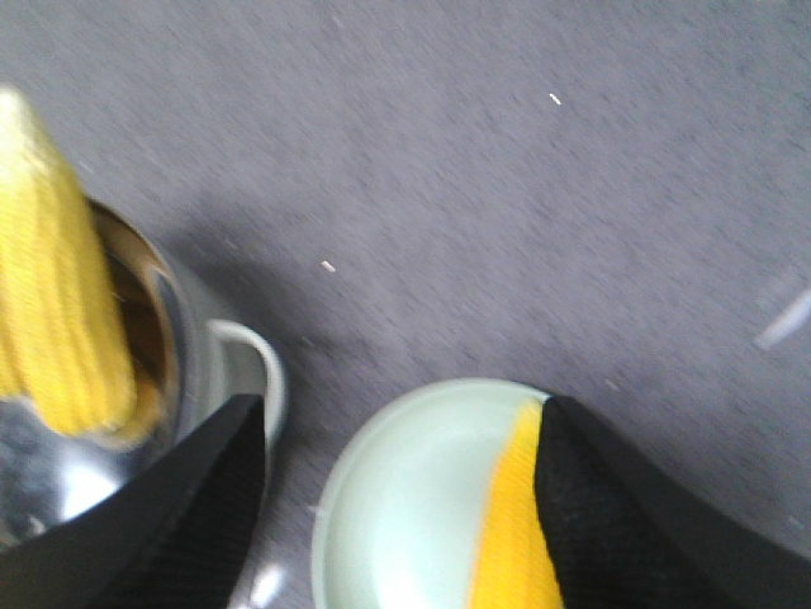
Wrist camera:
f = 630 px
sideways and up-down end effector shift to the green plate	Left by 0 inches, then down by 8 inches
